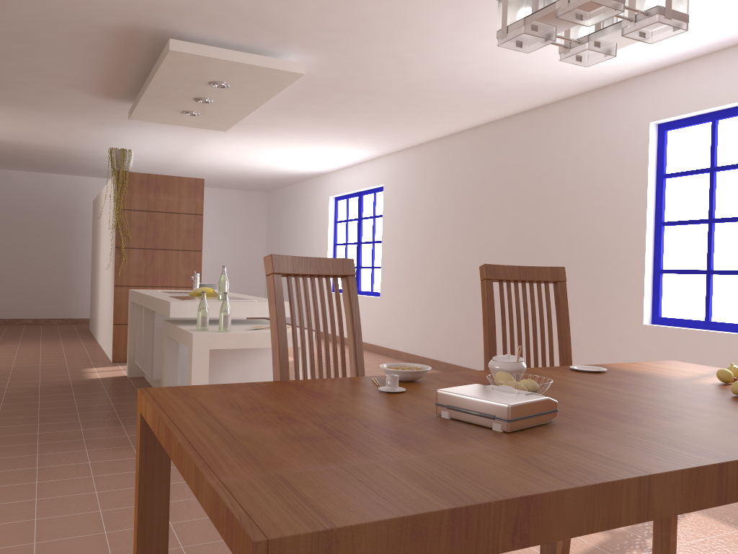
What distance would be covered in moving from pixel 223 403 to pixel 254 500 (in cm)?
57

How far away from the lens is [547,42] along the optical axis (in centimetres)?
154

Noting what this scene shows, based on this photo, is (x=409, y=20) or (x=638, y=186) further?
(x=638, y=186)

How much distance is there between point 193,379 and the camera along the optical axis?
11.8ft

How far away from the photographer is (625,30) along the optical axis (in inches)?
57.4

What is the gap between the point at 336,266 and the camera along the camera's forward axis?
1982 millimetres

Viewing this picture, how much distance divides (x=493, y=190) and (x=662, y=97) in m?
1.91

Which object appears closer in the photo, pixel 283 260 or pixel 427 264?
pixel 283 260

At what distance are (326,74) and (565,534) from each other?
14.5 ft

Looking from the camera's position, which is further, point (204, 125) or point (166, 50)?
point (204, 125)

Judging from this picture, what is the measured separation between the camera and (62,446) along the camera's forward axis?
3548mm

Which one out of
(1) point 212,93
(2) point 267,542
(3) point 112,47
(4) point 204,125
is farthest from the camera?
(4) point 204,125

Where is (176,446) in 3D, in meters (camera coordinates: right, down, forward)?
(-0.31, 0.27, 1.03)

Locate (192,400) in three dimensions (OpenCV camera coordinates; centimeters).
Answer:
(-37, 26, 134)

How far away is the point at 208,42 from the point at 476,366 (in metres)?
3.82

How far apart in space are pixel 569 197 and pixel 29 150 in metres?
7.00

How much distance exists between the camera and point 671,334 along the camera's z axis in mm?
4336

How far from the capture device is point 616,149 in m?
4.79

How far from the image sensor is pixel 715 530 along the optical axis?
104 inches

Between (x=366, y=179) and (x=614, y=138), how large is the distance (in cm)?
416

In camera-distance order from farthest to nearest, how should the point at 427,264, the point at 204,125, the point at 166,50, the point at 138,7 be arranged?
1. the point at 427,264
2. the point at 204,125
3. the point at 166,50
4. the point at 138,7

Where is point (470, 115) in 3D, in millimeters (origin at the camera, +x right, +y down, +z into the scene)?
(937, -1491, 5915)

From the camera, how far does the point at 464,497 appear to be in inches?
31.6
